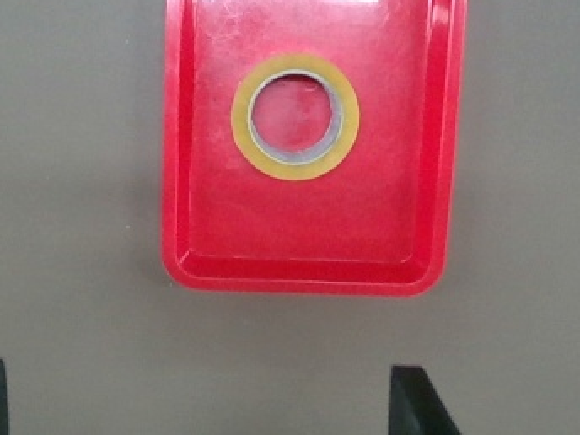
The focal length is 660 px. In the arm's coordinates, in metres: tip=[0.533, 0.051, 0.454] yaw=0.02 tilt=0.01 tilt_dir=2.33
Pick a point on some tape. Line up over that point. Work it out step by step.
Tape: at (294, 166)
Going straight down, the gripper lands at: (235, 154)
Offset right in the picture ~ 0.054 m
Offset up in the picture ~ -0.009 m
Picture right, in the arm's axes = (cos(yaw), sin(yaw)) = (cos(0.02), sin(0.02)) = (1.000, 0.020)
Picture up, in the arm's axes = (-sin(yaw), cos(yaw)) = (-0.020, 1.000)
Move = offset right * picture right + offset up * picture up = 0.054 * (1.000, 0.020) + (-0.009) * (-0.020, 1.000) = (0.054, -0.008) m
Goal = tip + move = (0.533, 0.051) + (0.054, -0.008) = (0.587, 0.043) m
Distance to move = sqrt(0.054**2 + (-0.008)**2) = 0.055 m
Lined up before the move (within 0.02 m)? 0.055 >= 0.02, so no
